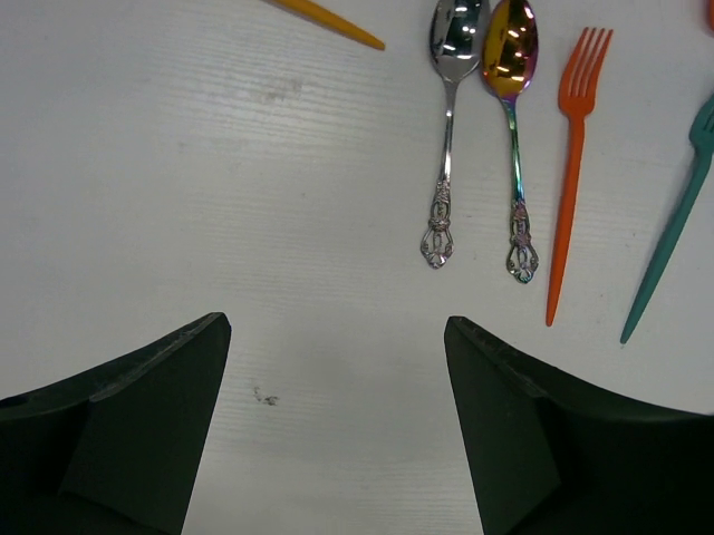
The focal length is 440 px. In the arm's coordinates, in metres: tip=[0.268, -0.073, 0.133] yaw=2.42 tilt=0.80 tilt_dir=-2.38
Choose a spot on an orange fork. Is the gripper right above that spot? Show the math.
Orange fork: at (578, 84)
Where the gripper would land: (325, 286)
Error right in the picture ≈ 0.151 m
Error up in the picture ≈ 0.122 m
Picture right, in the arm's axes = (cos(yaw), sin(yaw)) = (cos(2.42), sin(2.42)) = (-0.751, 0.661)
Picture up, in the arm's axes = (-sin(yaw), cos(yaw)) = (-0.661, -0.751)
Move = error right * picture right + error up * picture up = 0.151 * (-0.751, 0.661) + 0.122 * (-0.661, -0.751) = (-0.194, 0.008) m
Goal = tip + move = (0.268, -0.073) + (-0.194, 0.008) = (0.074, -0.065) m
Distance to move = sqrt((-0.194)^2 + 0.008^2) = 0.194 m
Lined up (within 0.02 m)? 0.194 >= 0.02, so no
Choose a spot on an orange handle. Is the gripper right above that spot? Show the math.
Orange handle: at (566, 214)
Where the gripper would land: (325, 286)
Error right in the picture ≈ 0.147 m
Error up in the picture ≈ 0.044 m
Picture right, in the arm's axes = (cos(yaw), sin(yaw)) = (cos(2.42), sin(2.42)) = (-0.751, 0.661)
Picture up, in the arm's axes = (-sin(yaw), cos(yaw)) = (-0.661, -0.751)
Move = error right * picture right + error up * picture up = 0.147 * (-0.751, 0.661) + 0.044 * (-0.661, -0.751) = (-0.139, 0.064) m
Goal = tip + move = (0.268, -0.073) + (-0.139, 0.064) = (0.129, -0.009) m
Distance to move = sqrt((-0.139)^2 + 0.064^2) = 0.153 m
Lined up (within 0.02 m)? 0.153 >= 0.02, so no
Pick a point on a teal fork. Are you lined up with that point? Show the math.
Teal fork: at (703, 128)
Where the gripper would land: (325, 286)
Error right in the picture ≈ 0.234 m
Error up in the picture ≈ 0.098 m
Picture right, in the arm's axes = (cos(yaw), sin(yaw)) = (cos(2.42), sin(2.42)) = (-0.751, 0.661)
Picture up, in the arm's axes = (-sin(yaw), cos(yaw)) = (-0.661, -0.751)
Move = error right * picture right + error up * picture up = 0.234 * (-0.751, 0.661) + 0.098 * (-0.661, -0.751) = (-0.241, 0.081) m
Goal = tip + move = (0.268, -0.073) + (-0.241, 0.081) = (0.027, 0.008) m
Distance to move = sqrt((-0.241)^2 + 0.081^2) = 0.254 m
Lined up (within 0.02 m)? 0.254 >= 0.02, so no
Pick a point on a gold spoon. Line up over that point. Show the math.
Gold spoon: at (511, 38)
Where the gripper would land: (325, 286)
Error right in the picture ≈ 0.101 m
Error up in the picture ≈ 0.140 m
Picture right, in the arm's axes = (cos(yaw), sin(yaw)) = (cos(2.42), sin(2.42)) = (-0.751, 0.661)
Picture up, in the arm's axes = (-sin(yaw), cos(yaw)) = (-0.661, -0.751)
Move = error right * picture right + error up * picture up = 0.101 * (-0.751, 0.661) + 0.140 * (-0.661, -0.751) = (-0.168, -0.038) m
Goal = tip + move = (0.268, -0.073) + (-0.168, -0.038) = (0.100, -0.111) m
Distance to move = sqrt((-0.168)^2 + (-0.038)^2) = 0.172 m
Lined up before moving (within 0.02 m)? 0.172 >= 0.02, so no
